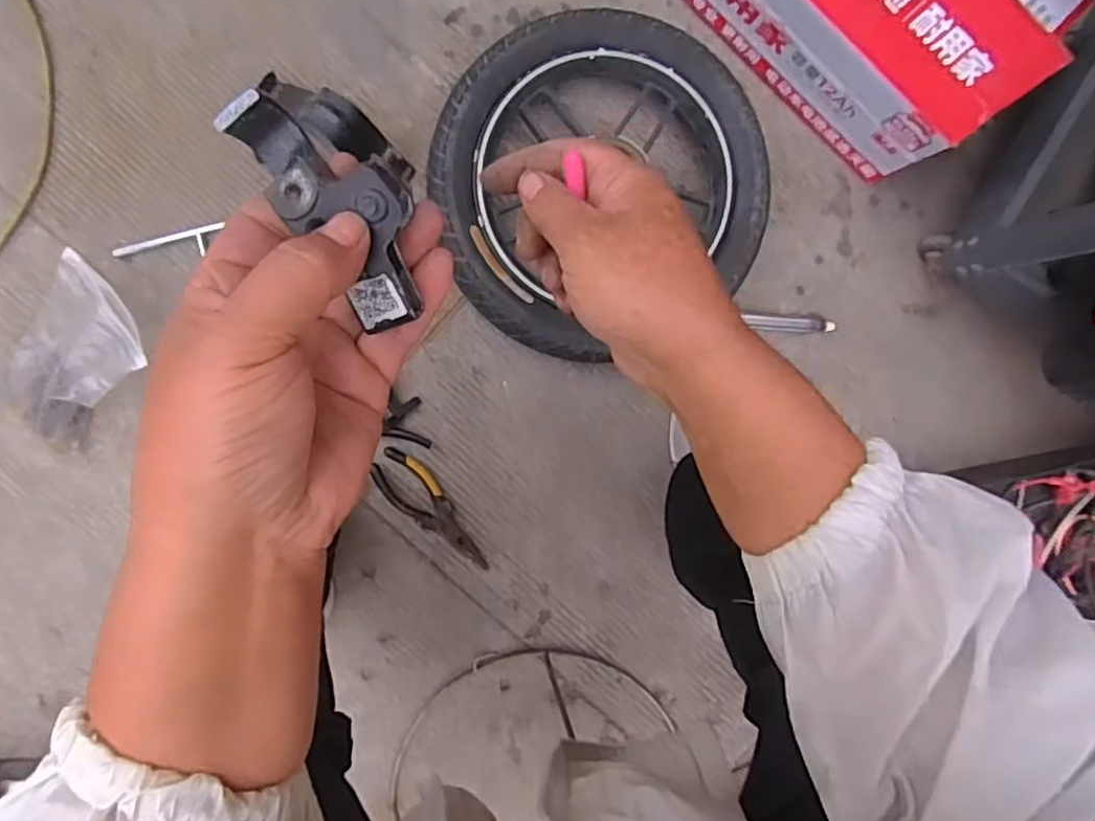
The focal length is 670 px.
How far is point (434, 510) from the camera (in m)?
0.754
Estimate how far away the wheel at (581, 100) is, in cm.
72.9
